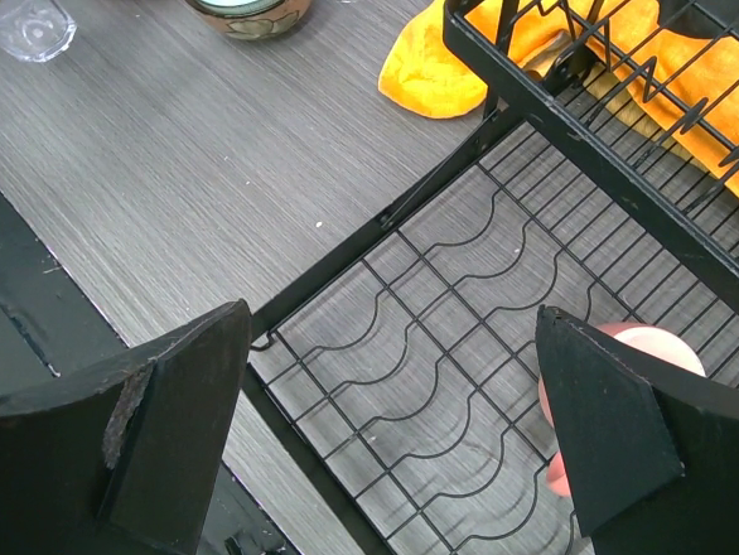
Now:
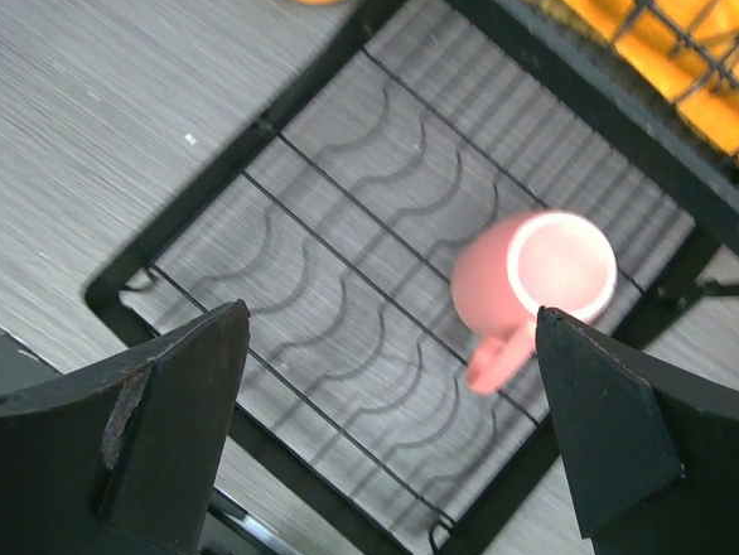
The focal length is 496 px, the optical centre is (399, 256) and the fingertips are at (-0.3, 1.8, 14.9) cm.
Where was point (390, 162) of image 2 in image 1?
[491, 261]
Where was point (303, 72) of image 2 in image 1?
[423, 177]
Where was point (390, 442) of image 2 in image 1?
[464, 531]
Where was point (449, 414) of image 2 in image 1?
[526, 513]
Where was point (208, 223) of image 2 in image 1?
[325, 299]
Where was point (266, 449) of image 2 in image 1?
[349, 516]
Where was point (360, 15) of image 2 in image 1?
[478, 134]
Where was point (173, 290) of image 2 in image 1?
[287, 355]
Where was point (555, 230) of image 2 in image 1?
[646, 343]
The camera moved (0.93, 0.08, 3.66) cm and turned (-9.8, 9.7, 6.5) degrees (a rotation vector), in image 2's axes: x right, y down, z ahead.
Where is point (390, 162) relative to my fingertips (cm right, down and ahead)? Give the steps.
In image 1: (491, 261)
Lens distortion: small
Without the rotation = (491, 261) rotated by (9.8, -9.7, -6.5) degrees = (402, 170)
Disparity in x = 402 − 390 = 12 px
Pixels from centre = 402 − 399 = 3 px
Depth = (focal length × move right − pixels from centre × move ahead) ÷ disparity = (496 × 0.93 − 3 × 3.66) ÷ 12 = (461.28 − 10.98) ÷ 12 = 450.3 ÷ 12 = 37.5 cm
Right of the camera = (x − centre x) × depth ÷ focal length = (390 − 399) × 37.5 ÷ 496 = -0.7 cm
Down from the camera = (y − centre y) × depth ÷ focal length = (162 − 256) × 37.5 ÷ 496 = -7.1 cm
Offset = (right, down, depth) − fingertips = (-0.7, -7.1, 37.5) − (-0.3, 1.8, 14.9) = (-0.4, -8.9, 22.6) cm
If I closed now, would that point be between the fingertips? no
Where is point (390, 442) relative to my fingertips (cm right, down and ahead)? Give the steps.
In image 1: (464, 531)
Lens distortion: small, but the shift is too small to rely on once the turn is undone
Depth by eye ≈ 34.5 cm
Right of the camera = (x − centre x) × depth ÷ focal length = (390 − 399) × 34.5 ÷ 496 = -0.6 cm
Down from the camera = (y − centre y) × depth ÷ focal length = (442 − 256) × 34.5 ÷ 496 = 12.9 cm
Offset = (right, down, depth) − fingertips = (-0.6, 12.9, 34.5) − (-0.3, 1.8, 14.9) = (-0.3, 11.1, 19.6) cm
If I closed now, would that point be between the fingertips? no
